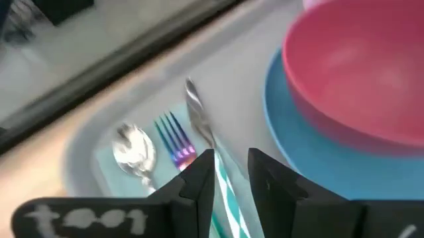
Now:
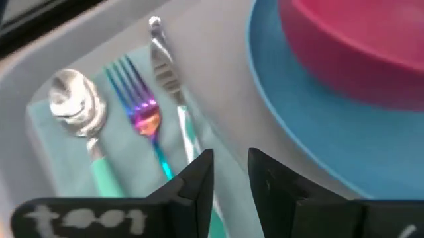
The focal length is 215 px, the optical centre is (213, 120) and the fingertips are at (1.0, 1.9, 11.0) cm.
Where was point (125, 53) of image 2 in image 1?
[169, 109]
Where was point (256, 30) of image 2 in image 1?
[271, 90]
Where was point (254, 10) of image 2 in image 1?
[268, 76]
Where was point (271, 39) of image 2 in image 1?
[283, 96]
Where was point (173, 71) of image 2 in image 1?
[205, 117]
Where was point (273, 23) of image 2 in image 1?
[283, 84]
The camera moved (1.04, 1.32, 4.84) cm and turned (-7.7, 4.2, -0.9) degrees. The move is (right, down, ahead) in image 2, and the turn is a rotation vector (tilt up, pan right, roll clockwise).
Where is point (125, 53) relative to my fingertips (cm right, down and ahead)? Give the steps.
Same point in image 1: (169, 109)
Lens distortion: small
Without the rotation = (169, 109) rotated by (7.7, -4.2, 0.9) degrees = (152, 78)
Shift in x = 152 - 125 = 27 px
Pixels from centre = 152 - 213 = -61 px
Depth = (focal length · move right - pixels from centre · move ahead) / shift = (215 · 1.04 - (-61) · 4.84) / 27 = (223.6 - (-295.24)) / 27 = 518.84 / 27 = 19.2 cm
Right of the camera = (x - centre x) · depth / focal length = (125 - 213) · 19.2 / 215 = -7.9 cm
Down from the camera = (y - centre y) · depth / focal length = (53 - 120) · 19.2 / 215 = -6.0 cm
From the fingertips = (right, down, depth) - fingertips = (-7.9, -6.0, 19.2) - (1.0, 1.9, 11.0) = (-8.9, -7.9, 8.2) cm
Between the fingers? no
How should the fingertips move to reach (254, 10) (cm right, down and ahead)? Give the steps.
Same point in image 1: (268, 76)
Lens distortion: small
Without the rotation = (268, 76) rotated by (7.7, -4.2, 0.9) degrees = (254, 47)
Shift in y = 47 - 10 = 37 px
Pixels from centre = 47 - 120 = -73 px
Depth = (focal length · move down - pixels from centre · move ahead) / shift = (215 · 1.32 - (-73) · 4.84) / 37 = (283.8 - (-353.32)) / 37 = 637.12 / 37 = 17.2 cm
Right of the camera = (x - centre x) · depth / focal length = (254 - 213) · 17.2 / 215 = 3.3 cm
Down from the camera = (y - centre y) · depth / focal length = (10 - 120) · 17.2 / 215 = -8.8 cm
From the fingertips = (right, down, depth) - fingertips = (3.3, -8.8, 17.2) - (1.0, 1.9, 11.0) = (2.3, -10.7, 6.2) cm
Between the fingers? no
